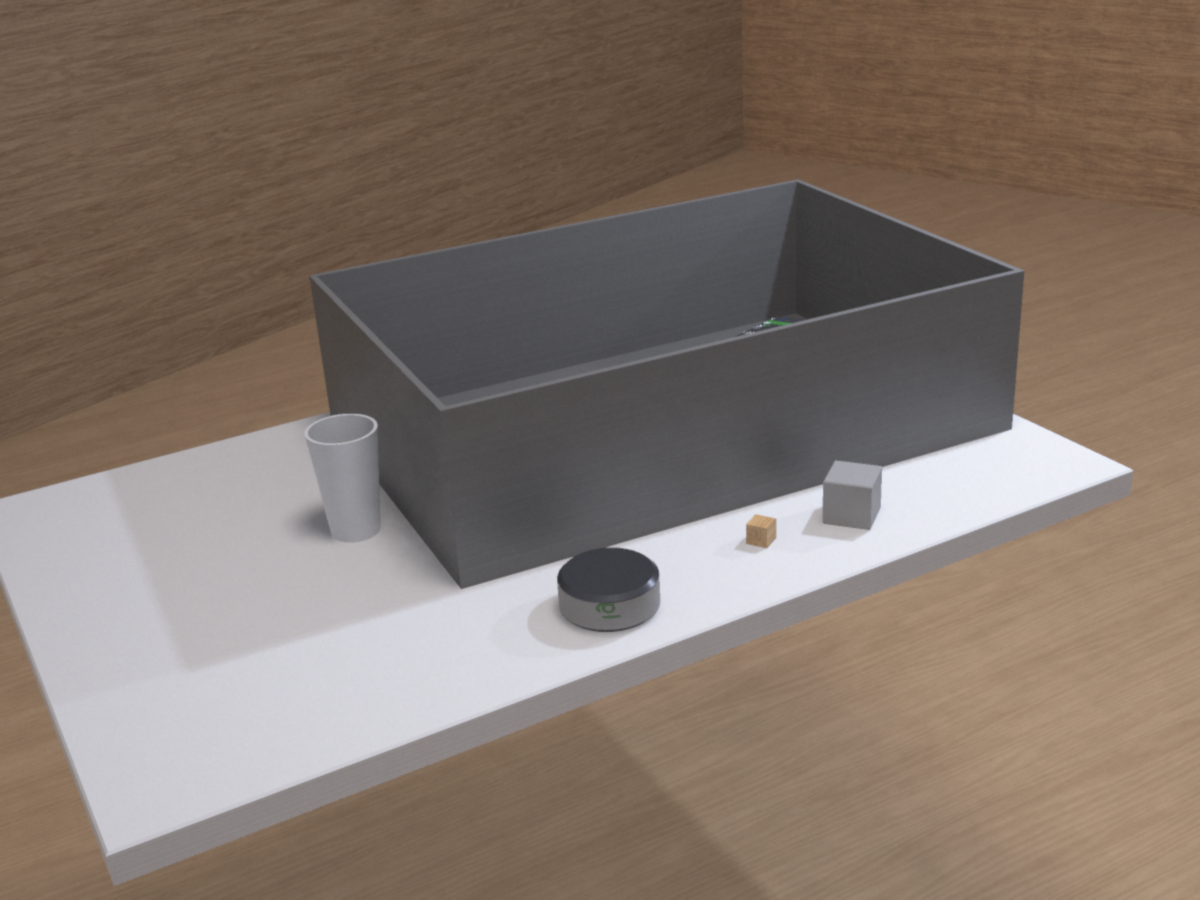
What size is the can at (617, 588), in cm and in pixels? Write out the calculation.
Actual span ~ 8.2 cm
Edge pixels: (558, 591), (659, 587)
Apparent span = sqrt((659 - 558)**2 + (591 - 587)**2) = 101 px
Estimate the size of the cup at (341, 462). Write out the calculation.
Actual span ~ 11.7 cm
Edge pixels: (340, 414), (344, 541)
Apparent span = sqrt((344 - 340)**2 + (541 - 414)**2) = 127 px
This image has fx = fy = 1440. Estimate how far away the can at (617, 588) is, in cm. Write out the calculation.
Distance = focal length * actual span / apparent span = 1440 * 8.2 / 101 = 116.9 cm
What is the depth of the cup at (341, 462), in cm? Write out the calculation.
Distance = focal length * actual span / apparent span = 1440 * 11.7 / 127 = 132.7 cm
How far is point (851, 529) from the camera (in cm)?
130.0
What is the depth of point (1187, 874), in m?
2.025
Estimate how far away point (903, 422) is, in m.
1.396
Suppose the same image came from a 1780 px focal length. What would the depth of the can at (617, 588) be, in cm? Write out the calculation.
Distance = focal length * actual span / apparent span = 1780 * 8.2 / 101 = 144.5 cm
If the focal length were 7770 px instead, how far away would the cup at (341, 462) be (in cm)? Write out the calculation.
Distance = focal length * actual span / apparent span = 7770 * 11.7 / 127 = 715.8 cm
